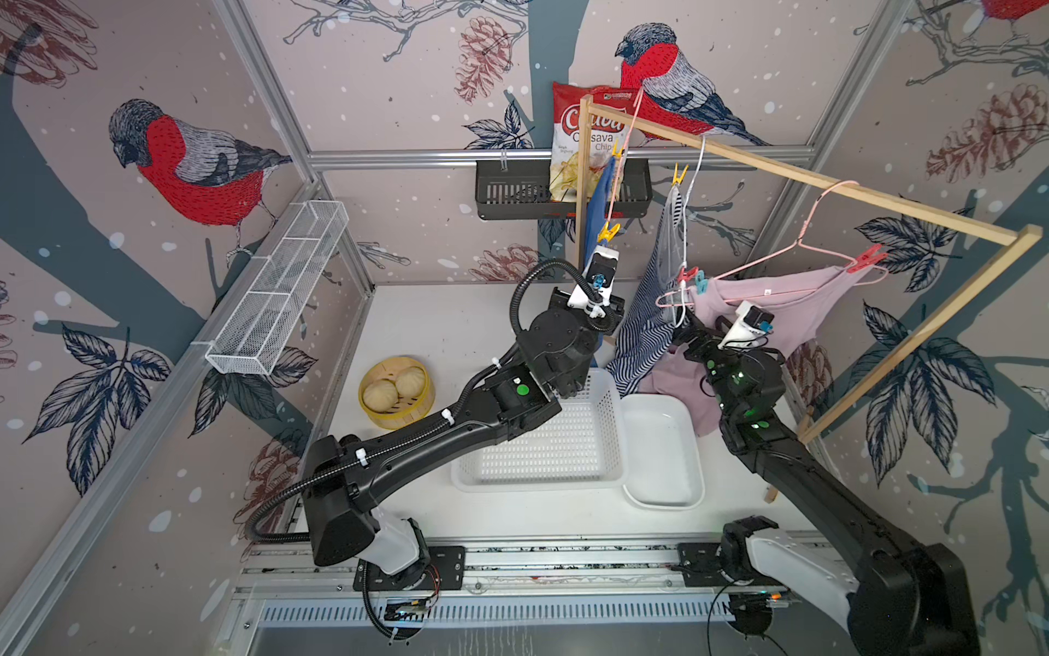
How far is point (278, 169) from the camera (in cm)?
87.8
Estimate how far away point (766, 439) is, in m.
0.585
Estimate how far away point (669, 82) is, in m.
0.856
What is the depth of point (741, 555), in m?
0.661
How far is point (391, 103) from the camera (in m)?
0.882
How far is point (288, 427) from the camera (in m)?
0.896
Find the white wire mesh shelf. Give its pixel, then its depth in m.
(249, 341), 0.708 m
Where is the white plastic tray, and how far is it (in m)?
(659, 461), 0.882 m
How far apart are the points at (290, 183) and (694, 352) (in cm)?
95.4
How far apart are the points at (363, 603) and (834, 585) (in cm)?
73.1
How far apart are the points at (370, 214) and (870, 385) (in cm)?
116.9
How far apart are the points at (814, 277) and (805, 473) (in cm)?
34.5
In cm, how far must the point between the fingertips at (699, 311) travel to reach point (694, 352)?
11.0
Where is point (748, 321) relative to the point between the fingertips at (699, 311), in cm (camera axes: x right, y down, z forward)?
3.3, 1.6, -11.6
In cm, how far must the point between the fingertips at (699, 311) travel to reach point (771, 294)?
12.5
